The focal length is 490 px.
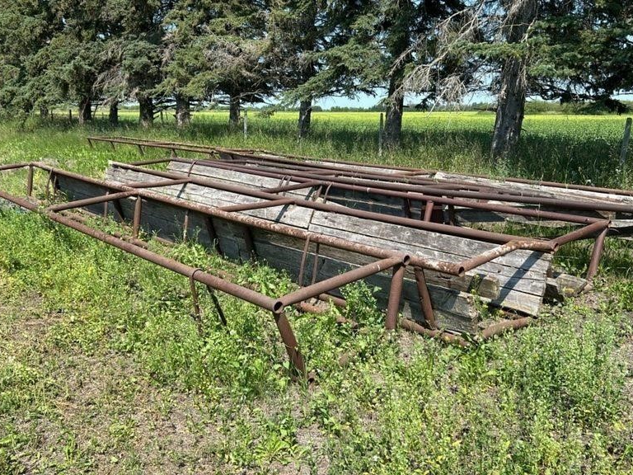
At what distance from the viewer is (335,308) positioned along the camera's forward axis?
3.42 m

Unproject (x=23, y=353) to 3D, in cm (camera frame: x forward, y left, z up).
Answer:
(360, 211, -83)

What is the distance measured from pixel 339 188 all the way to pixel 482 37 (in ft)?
21.4

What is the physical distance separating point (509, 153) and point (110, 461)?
31.6ft

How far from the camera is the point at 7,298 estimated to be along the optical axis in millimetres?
4614

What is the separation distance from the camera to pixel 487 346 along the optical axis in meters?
3.28

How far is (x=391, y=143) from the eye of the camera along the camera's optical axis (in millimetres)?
13036

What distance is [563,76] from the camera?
8089mm

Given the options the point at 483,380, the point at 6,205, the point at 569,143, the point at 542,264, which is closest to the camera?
the point at 483,380

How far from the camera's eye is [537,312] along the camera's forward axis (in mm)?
3753

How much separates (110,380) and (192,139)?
15.3 m

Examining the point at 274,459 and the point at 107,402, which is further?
the point at 107,402

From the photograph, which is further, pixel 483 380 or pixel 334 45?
pixel 334 45

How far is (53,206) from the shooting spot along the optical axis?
5.42 m

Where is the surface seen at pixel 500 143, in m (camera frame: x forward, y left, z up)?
(10.52, -4.00, 2.05)

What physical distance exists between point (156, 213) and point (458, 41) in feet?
22.5

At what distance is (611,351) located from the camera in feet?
10.4

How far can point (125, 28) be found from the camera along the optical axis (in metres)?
20.2

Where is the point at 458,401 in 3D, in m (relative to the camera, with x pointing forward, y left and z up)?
(2.85, -0.83, -0.96)

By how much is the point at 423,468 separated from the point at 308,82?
40.8 feet

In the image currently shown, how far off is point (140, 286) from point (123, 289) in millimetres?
227

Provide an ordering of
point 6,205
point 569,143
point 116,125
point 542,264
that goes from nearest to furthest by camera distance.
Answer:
point 542,264, point 6,205, point 569,143, point 116,125

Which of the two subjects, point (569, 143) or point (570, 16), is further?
point (569, 143)
